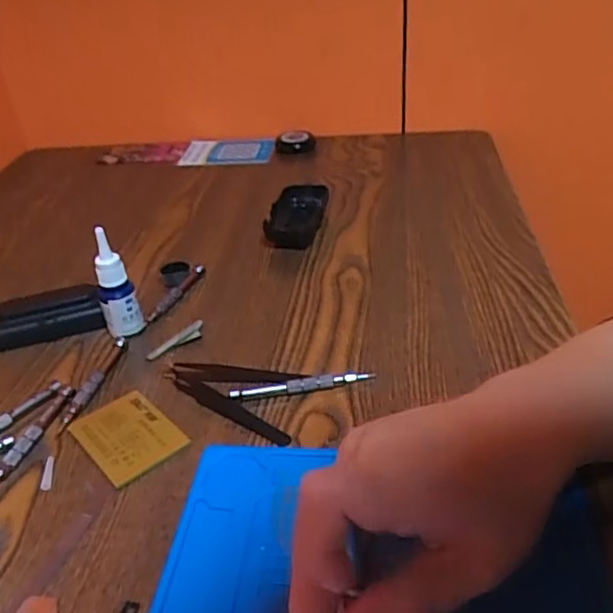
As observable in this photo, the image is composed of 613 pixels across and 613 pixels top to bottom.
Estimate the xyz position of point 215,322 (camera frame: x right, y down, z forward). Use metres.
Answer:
(-0.078, 0.013, 0.527)

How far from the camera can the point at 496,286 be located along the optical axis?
54.2cm

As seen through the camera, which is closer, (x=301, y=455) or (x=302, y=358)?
(x=301, y=455)

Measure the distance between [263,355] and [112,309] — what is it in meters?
0.131

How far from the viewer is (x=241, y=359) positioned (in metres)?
0.478

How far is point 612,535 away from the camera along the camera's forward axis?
335mm

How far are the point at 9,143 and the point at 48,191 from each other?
1.329 ft

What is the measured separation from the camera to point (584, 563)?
322mm

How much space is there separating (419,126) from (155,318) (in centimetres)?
52.1

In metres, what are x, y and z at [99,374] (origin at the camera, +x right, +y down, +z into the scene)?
(-0.158, 0.052, 0.471)

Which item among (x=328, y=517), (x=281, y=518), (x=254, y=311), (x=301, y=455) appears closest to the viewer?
(x=328, y=517)

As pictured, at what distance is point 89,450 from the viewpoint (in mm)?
411

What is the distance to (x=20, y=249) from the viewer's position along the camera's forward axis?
0.688m

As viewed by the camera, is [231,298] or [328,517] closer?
[328,517]

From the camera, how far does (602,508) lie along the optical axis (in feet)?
1.135

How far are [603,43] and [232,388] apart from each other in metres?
0.502

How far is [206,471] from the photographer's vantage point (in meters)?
0.386

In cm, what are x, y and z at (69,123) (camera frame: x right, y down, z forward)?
(-39.5, -30.5, 102.6)

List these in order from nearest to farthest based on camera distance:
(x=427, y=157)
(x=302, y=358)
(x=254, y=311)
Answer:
(x=302, y=358), (x=254, y=311), (x=427, y=157)

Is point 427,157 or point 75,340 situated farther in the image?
point 427,157

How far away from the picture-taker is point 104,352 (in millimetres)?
500

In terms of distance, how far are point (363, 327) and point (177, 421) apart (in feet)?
0.553

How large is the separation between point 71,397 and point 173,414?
0.271 ft
